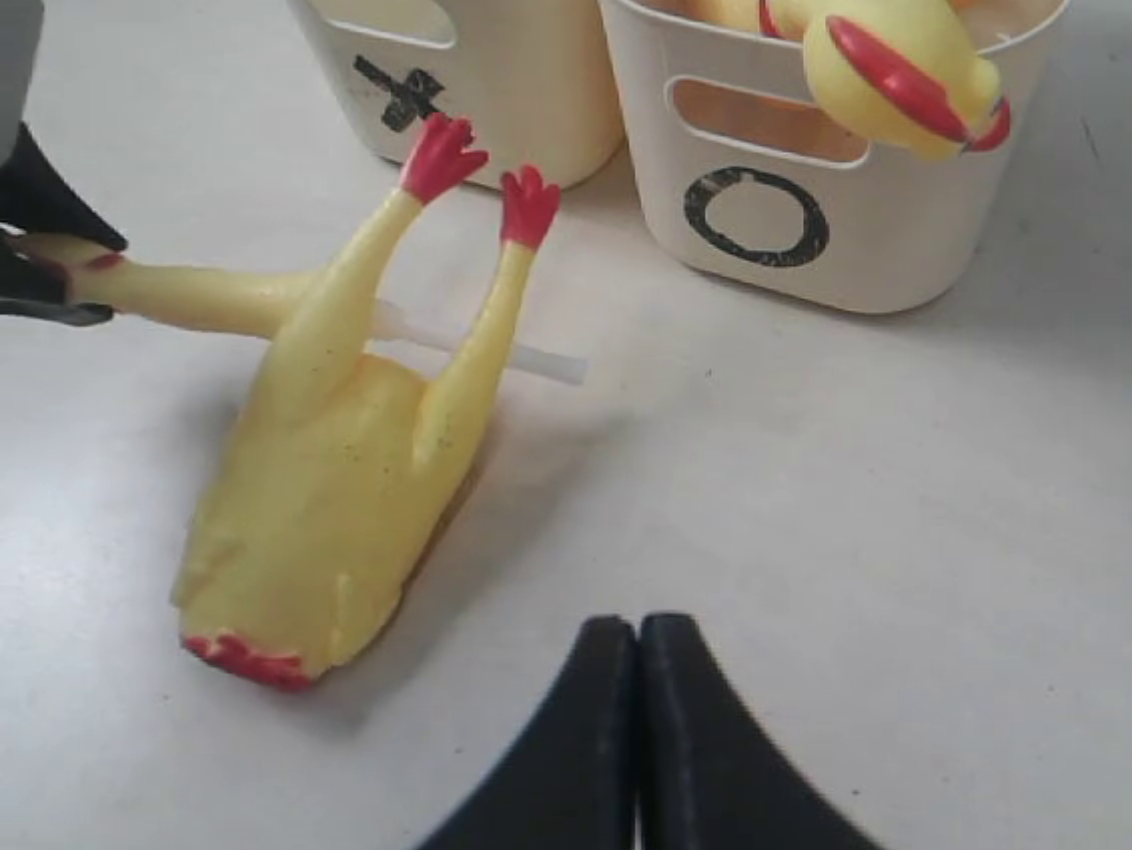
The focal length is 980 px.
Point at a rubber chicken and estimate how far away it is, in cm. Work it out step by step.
Pixel: (349, 454)
Edge pixels: (226, 669), (375, 213)
Size in pixels = √((375 - 226)² + (669 - 213)²) = 480 px
Real size ≈ 16.0 cm
Distance from the camera = focal length · real size / size in pixels = 980 · 16.0 / 480 = 32.7 cm
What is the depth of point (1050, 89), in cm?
51.4
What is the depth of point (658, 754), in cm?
9.0
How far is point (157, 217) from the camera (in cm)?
53.1
